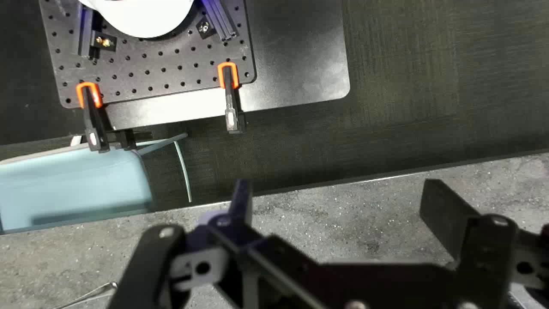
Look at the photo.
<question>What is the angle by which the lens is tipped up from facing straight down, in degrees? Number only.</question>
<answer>7</answer>
